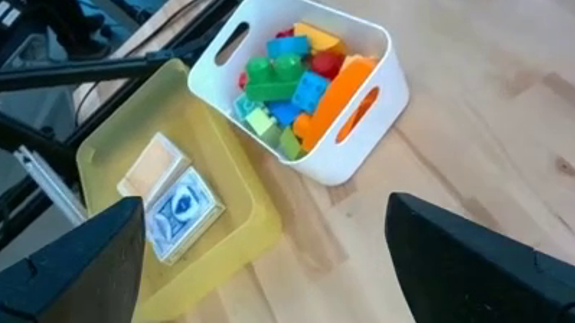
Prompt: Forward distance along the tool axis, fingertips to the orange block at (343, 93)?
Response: 28.3 cm

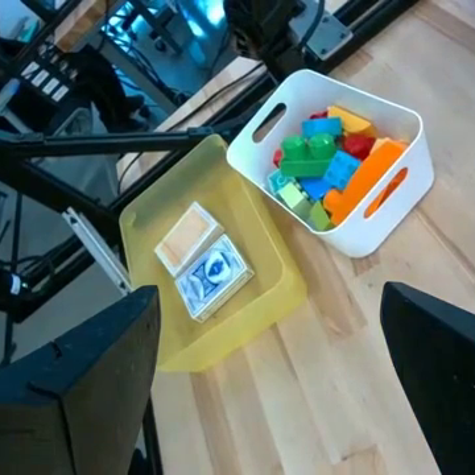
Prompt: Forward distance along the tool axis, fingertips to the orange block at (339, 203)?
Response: 30.6 cm

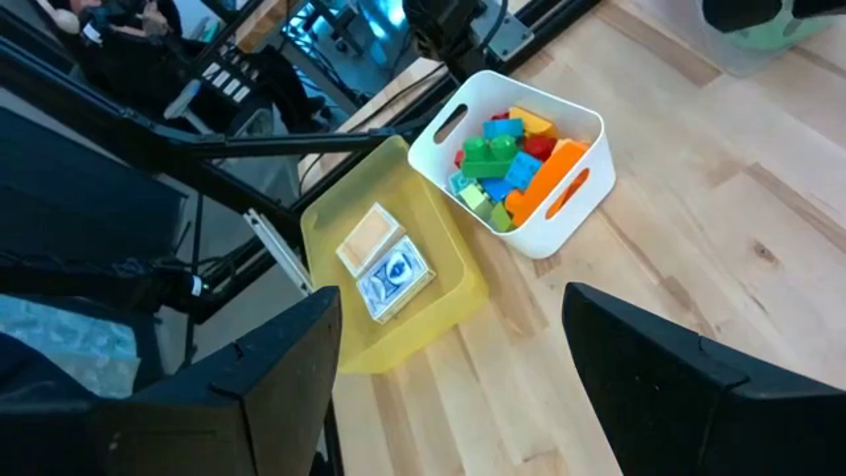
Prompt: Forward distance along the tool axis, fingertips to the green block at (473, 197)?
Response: 36.3 cm

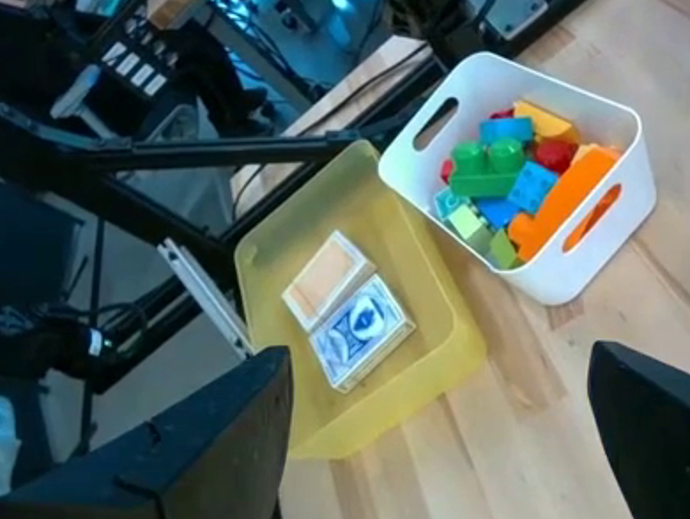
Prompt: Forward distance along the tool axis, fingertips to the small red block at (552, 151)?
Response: 36.0 cm

